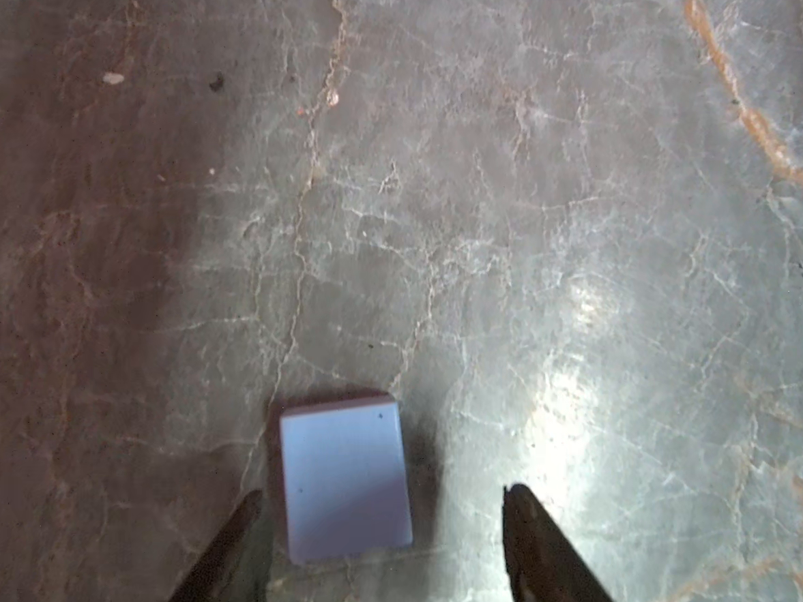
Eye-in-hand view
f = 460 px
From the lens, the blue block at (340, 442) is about 11 centimetres away.
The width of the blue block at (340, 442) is 3 centimetres.
